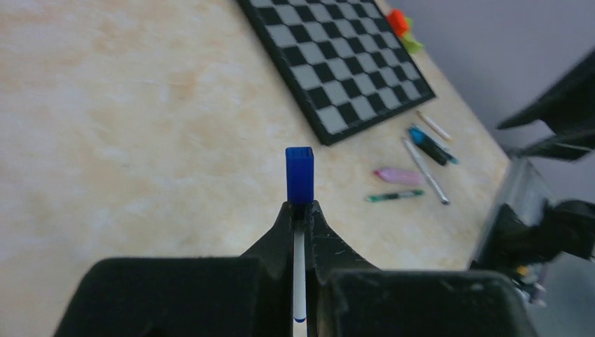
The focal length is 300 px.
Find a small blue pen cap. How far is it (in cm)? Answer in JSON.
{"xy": [298, 154], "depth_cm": 13.1}
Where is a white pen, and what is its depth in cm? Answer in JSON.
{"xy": [434, 126], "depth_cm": 57.7}
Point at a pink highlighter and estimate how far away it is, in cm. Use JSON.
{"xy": [397, 175], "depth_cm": 45.8}
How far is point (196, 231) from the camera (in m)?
0.30
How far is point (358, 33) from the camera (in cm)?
53.7
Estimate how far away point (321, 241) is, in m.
0.09
